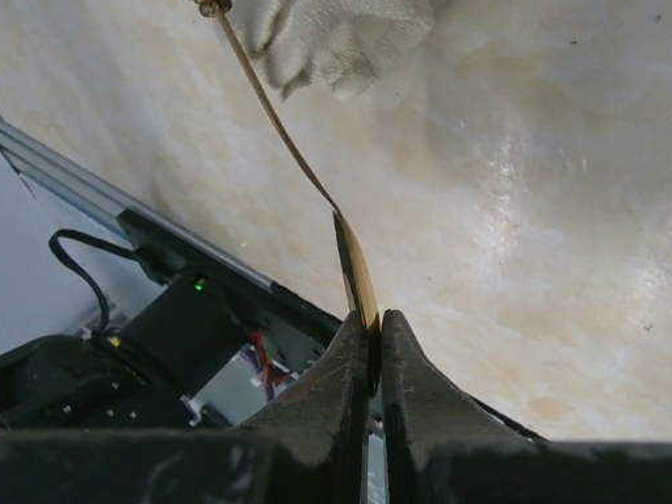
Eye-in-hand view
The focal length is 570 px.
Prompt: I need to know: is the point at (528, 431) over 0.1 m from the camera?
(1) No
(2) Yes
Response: 2

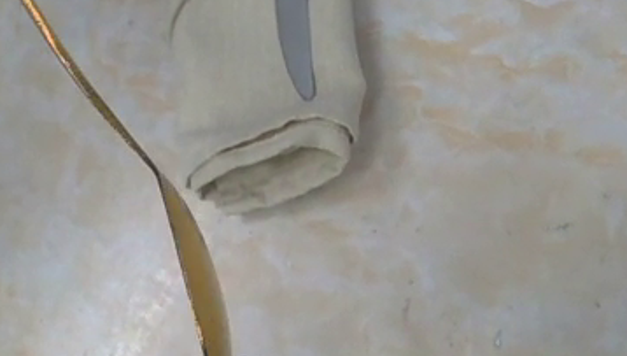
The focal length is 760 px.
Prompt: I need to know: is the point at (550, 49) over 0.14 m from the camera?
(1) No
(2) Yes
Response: 2

